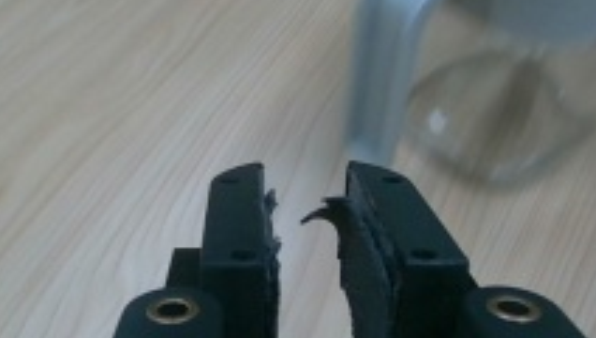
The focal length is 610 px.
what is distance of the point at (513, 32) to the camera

19 centimeters

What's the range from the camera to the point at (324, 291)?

21 centimeters

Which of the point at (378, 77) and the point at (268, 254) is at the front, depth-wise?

the point at (268, 254)

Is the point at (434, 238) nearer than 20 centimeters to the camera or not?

yes

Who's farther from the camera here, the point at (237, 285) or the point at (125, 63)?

the point at (125, 63)

